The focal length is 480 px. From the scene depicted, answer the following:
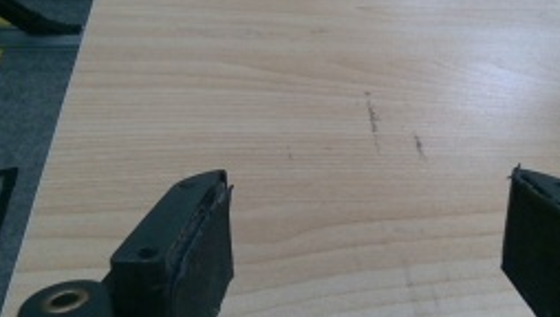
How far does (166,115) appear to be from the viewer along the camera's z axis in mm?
278

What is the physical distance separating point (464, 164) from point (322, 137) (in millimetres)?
87

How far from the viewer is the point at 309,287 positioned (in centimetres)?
21.0

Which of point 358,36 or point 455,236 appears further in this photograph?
point 358,36

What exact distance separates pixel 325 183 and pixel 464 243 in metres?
0.080

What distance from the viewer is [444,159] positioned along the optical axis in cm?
28.4

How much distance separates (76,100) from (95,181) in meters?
0.064

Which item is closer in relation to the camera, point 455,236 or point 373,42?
point 455,236

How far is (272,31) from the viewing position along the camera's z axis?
1.191ft

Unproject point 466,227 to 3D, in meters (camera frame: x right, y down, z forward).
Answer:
(0.101, 0.037, 0.249)

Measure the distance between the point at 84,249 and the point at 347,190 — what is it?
0.130 meters

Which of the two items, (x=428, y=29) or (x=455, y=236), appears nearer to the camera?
(x=455, y=236)

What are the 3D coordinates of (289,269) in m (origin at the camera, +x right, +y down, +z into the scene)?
(0.005, 0.051, 0.216)

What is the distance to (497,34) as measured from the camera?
0.381 meters

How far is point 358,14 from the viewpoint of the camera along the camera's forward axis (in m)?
0.391

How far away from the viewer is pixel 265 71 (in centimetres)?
32.6

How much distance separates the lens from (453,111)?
1.036ft

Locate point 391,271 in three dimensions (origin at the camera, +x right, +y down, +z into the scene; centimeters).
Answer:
(5.3, 5.4, 22.3)

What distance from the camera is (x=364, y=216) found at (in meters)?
0.246

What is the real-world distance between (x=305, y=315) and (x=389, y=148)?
12.6cm

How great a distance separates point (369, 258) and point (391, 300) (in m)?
0.024
